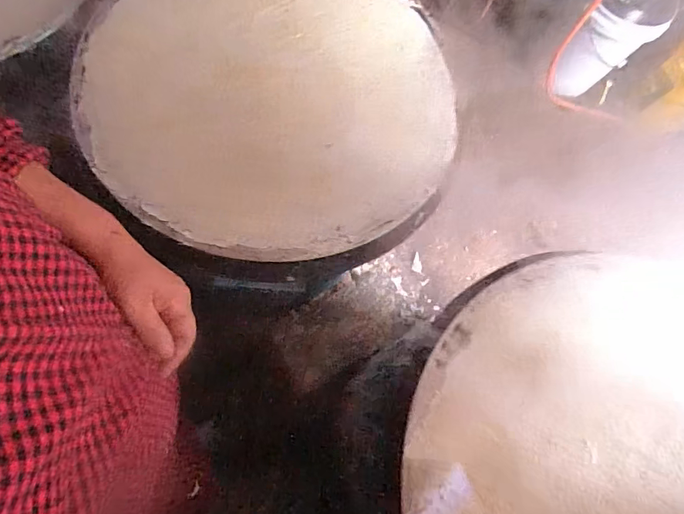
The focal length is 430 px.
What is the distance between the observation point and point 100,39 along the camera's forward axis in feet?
2.13

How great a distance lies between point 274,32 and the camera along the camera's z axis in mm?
709

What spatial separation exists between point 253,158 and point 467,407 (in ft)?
1.48

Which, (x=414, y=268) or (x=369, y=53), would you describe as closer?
(x=369, y=53)

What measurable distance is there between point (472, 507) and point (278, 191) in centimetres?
46.3

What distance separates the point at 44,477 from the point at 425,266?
4.199 feet

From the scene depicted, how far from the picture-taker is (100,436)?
26.4cm

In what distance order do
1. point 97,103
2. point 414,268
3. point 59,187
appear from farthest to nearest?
point 414,268, point 97,103, point 59,187

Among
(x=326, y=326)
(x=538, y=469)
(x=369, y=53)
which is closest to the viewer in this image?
(x=538, y=469)

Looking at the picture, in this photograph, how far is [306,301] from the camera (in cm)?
114.9

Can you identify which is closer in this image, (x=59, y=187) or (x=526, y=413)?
(x=59, y=187)

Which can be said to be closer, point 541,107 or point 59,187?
point 59,187

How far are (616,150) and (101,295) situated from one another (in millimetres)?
1927

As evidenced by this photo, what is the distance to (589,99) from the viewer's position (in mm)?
1762

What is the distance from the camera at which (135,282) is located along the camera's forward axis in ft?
1.13

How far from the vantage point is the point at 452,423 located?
55.3 cm

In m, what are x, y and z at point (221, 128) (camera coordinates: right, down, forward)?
(-0.195, -0.207, 0.667)

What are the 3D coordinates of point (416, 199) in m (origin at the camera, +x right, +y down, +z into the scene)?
(0.110, -0.090, 0.663)

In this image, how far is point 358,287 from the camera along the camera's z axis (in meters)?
1.19

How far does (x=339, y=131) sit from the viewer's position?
670 mm

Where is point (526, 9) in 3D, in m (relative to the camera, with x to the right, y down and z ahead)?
(0.669, -0.912, 1.596)

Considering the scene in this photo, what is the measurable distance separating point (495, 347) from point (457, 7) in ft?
5.09

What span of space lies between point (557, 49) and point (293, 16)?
1293mm
